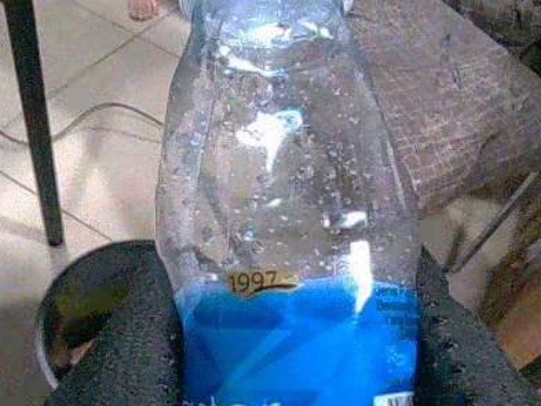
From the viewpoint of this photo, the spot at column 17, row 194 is 0.982 m away.
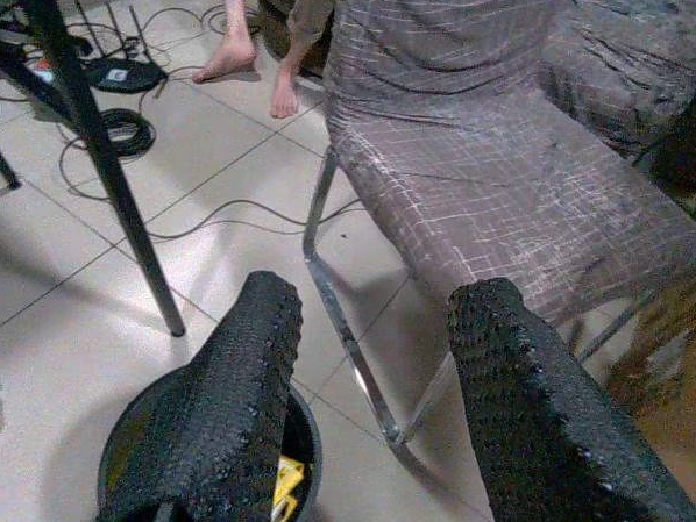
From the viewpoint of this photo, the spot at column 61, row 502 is 0.698 m away.
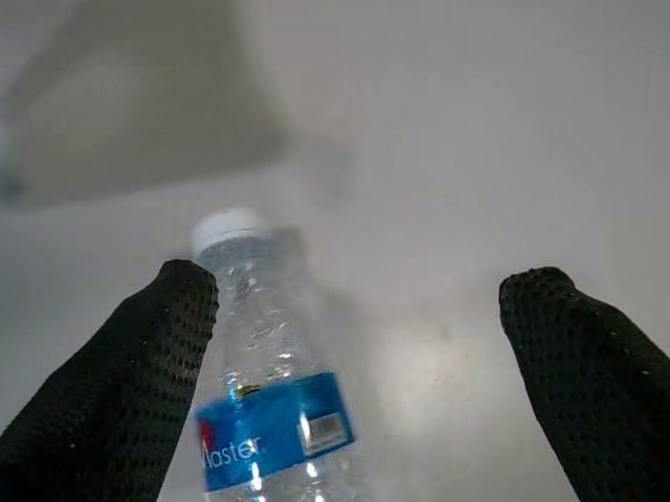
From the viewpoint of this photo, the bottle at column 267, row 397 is 0.141 m away.
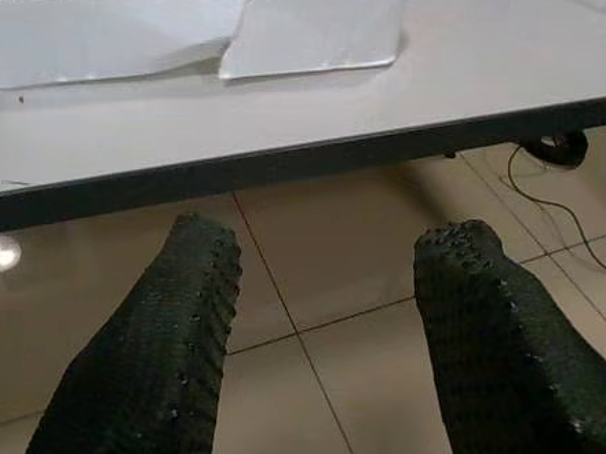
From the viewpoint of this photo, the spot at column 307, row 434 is 0.841 m away.
